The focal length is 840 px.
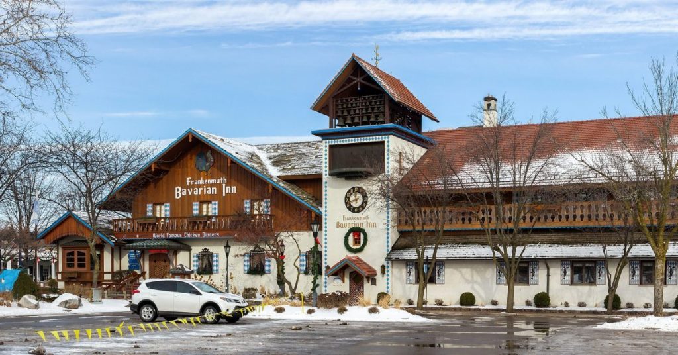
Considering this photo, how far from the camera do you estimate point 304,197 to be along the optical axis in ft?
159

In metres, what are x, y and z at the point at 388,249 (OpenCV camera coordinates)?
(2.61, 3.80, 44.38)

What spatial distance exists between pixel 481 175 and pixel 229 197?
15956 millimetres

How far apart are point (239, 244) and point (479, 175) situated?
594 inches

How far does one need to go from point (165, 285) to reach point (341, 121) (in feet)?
62.0

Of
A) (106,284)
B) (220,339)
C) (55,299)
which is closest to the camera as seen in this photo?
(220,339)

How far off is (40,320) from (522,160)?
76.7 ft

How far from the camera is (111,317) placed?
111ft

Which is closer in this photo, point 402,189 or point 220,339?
point 220,339

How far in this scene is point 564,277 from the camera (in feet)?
135

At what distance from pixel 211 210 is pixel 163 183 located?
4.03m

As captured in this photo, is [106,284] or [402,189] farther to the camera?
[106,284]

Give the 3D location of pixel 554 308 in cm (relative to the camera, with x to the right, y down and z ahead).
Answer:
(1045, 634, 4066)

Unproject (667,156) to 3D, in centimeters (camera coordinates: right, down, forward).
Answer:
(1259, -80, 3209)

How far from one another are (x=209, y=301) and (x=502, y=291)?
713 inches

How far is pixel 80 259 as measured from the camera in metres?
53.4

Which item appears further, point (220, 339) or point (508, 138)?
point (508, 138)

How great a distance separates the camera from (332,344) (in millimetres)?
21578

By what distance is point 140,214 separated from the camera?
2099 inches

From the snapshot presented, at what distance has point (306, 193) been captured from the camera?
49.9 metres

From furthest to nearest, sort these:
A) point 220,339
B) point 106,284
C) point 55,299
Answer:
point 106,284 → point 55,299 → point 220,339

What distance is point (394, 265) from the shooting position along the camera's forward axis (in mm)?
44344

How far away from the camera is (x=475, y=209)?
41531mm
